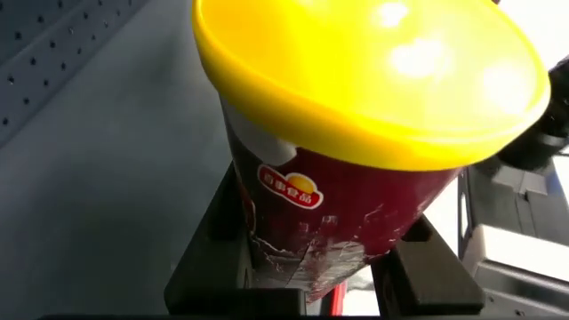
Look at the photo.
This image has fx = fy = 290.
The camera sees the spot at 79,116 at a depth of 26.7 centimeters.
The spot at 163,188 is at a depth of 24.6 centimeters.
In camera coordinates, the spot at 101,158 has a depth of 24.9 centimeters.
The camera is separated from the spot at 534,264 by 38.0 centimeters.
